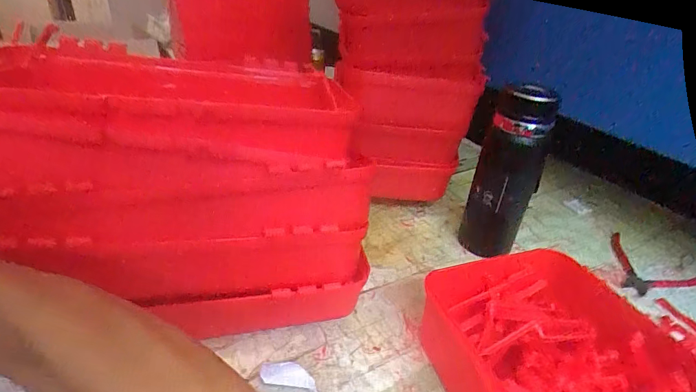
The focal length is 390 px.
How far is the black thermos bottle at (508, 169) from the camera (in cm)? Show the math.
Edge pixels: (534, 83), (484, 257)
Real span ≈ 24.9 cm
Span in pixels = √((534 − 484)² + (257 − 83)²) = 181 px
Depth = focal length × real span / span in pixels = 390 × 24.9 / 181 = 53.7 cm
